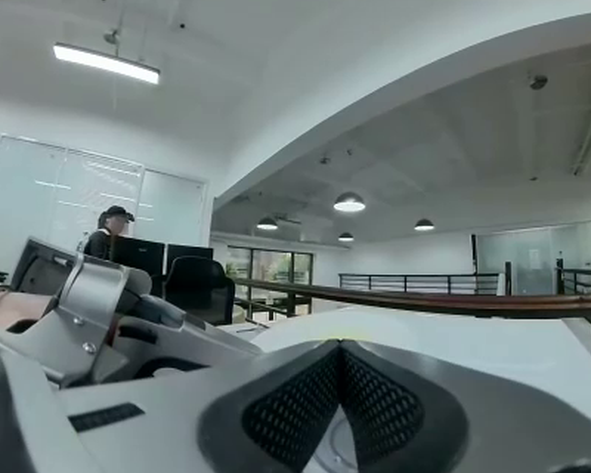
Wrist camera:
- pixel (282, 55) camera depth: 2.4 m.
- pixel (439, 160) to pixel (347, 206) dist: 2.3 m.
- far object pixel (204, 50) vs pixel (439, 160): Pixel (439, 160).
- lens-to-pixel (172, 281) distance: 1.1 m.
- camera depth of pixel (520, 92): 1.7 m.
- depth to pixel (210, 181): 3.4 m.
